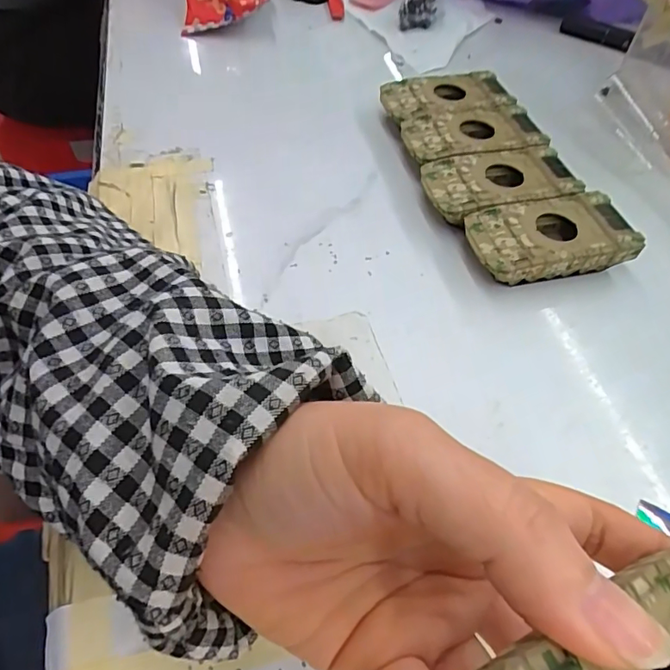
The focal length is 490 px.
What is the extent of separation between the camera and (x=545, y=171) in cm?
31.7

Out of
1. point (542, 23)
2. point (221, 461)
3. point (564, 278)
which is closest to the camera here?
point (221, 461)

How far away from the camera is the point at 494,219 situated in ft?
0.96

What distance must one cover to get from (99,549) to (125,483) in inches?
0.61

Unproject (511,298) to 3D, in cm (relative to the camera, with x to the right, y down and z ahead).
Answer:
(10.5, -2.2, 29.3)

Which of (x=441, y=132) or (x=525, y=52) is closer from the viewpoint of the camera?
(x=441, y=132)

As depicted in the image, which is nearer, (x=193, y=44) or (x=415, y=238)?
(x=415, y=238)

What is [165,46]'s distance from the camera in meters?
0.48

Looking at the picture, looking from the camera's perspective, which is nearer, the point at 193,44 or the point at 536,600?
the point at 536,600

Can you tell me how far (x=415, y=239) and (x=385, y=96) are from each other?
0.445ft

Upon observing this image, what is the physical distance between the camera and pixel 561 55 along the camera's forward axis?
19.79 inches

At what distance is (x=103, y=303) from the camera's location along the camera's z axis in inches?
6.19

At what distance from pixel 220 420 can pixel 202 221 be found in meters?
0.22

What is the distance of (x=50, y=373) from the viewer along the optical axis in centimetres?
13.8

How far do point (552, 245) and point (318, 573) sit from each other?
0.734 feet

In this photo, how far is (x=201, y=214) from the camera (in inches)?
12.49

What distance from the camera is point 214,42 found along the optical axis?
464mm

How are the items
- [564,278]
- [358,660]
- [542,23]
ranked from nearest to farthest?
[358,660]
[564,278]
[542,23]

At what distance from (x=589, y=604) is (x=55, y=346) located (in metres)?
0.14

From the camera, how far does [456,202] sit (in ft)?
0.99

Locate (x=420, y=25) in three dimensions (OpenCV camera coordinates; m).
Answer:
(0.084, -0.302, 0.480)

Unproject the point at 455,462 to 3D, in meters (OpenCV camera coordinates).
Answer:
(0.024, 0.026, 0.099)

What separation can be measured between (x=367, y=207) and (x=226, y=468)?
24.9cm
